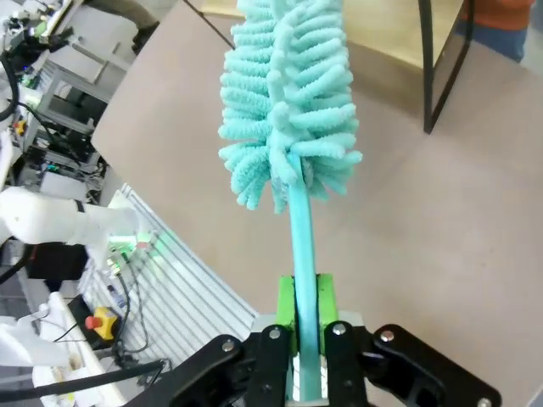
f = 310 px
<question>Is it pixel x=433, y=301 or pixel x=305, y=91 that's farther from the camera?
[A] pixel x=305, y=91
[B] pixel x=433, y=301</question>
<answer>B</answer>
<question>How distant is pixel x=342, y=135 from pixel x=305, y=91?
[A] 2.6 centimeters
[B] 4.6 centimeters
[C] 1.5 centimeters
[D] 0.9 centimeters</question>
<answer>A</answer>
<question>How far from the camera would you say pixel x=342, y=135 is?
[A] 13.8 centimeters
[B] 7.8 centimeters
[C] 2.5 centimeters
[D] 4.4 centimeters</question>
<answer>A</answer>
